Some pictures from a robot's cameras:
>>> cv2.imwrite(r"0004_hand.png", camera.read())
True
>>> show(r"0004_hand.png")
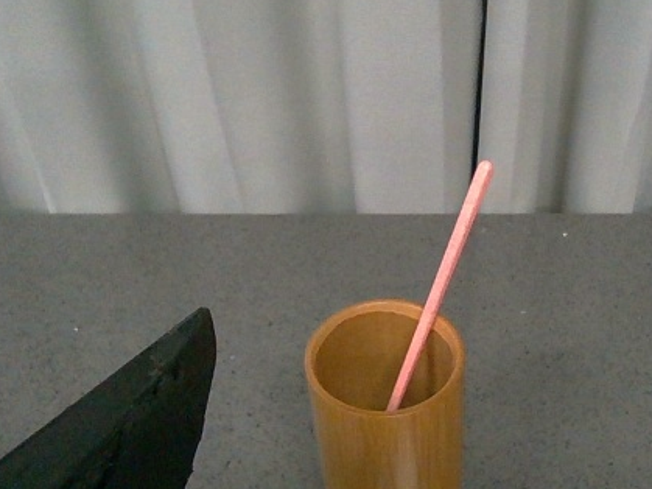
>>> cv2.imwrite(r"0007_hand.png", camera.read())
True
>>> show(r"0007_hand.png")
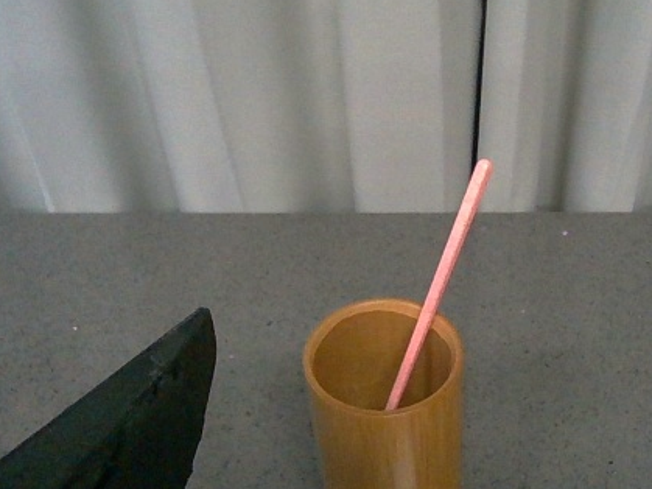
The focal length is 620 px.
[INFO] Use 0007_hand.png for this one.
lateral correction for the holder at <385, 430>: Left by 1.8 cm.
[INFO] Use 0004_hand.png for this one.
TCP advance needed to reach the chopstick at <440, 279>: 18.0 cm.
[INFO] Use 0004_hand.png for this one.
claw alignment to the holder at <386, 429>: Left by 1.8 cm; down by 16.7 cm.
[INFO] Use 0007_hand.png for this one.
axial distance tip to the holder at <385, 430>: 11.3 cm.
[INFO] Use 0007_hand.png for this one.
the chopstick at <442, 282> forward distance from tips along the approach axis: 17.8 cm.
